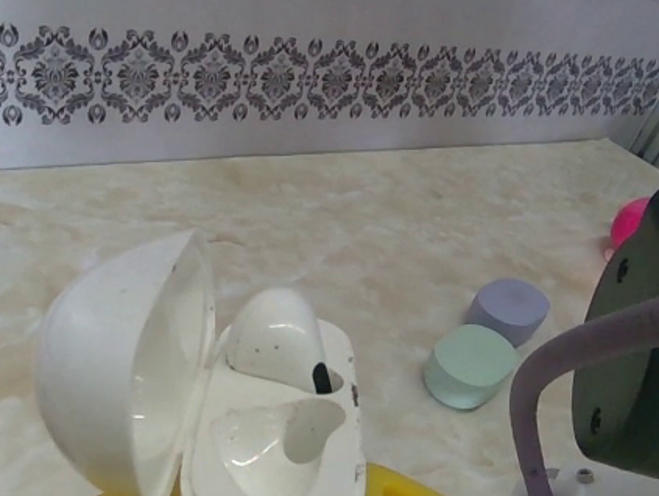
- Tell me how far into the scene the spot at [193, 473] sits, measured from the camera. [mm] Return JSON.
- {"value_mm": 63}
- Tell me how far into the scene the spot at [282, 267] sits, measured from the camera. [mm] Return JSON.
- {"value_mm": 423}
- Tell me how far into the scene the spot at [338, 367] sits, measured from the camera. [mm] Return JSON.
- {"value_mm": 85}
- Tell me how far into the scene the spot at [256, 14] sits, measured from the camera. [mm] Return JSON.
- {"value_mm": 475}
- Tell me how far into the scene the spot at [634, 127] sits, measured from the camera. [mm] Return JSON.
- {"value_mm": 853}
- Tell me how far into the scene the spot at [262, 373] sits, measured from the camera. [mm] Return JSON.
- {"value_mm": 80}
